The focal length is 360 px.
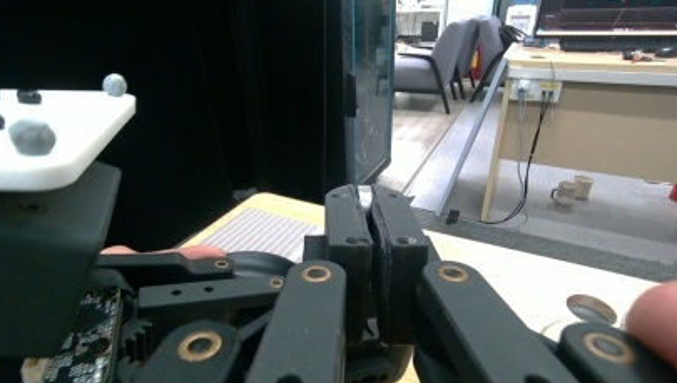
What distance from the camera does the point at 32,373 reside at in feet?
0.265

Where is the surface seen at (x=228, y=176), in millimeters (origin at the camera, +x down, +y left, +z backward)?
(-67, 490, -1602)

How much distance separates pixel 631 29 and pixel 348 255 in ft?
6.661

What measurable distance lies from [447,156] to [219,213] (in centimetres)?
157.2

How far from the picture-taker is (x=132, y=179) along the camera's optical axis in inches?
46.95

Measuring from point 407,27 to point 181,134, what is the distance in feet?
14.137

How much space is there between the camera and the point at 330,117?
1516mm

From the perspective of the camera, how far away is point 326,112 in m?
1.494

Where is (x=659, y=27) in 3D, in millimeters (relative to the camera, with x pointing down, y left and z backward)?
(-672, -1314, -1514)

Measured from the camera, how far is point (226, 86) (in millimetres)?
1481

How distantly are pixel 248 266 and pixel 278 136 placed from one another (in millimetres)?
1206

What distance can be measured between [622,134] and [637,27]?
543 millimetres

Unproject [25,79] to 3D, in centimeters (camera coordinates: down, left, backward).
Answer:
(-27.4, 76.5, -86.8)

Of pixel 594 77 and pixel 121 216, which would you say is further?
pixel 594 77

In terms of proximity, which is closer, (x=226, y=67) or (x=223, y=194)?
(x=226, y=67)

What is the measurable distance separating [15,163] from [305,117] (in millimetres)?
1487

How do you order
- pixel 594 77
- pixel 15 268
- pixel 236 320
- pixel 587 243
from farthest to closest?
pixel 587 243 → pixel 594 77 → pixel 236 320 → pixel 15 268

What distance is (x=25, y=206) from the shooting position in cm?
8.0

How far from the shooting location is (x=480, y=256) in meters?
0.516

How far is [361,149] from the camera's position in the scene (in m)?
1.882

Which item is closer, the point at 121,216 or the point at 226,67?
the point at 121,216

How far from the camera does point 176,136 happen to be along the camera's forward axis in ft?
4.297

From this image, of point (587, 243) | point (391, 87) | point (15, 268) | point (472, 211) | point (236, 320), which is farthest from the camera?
point (391, 87)
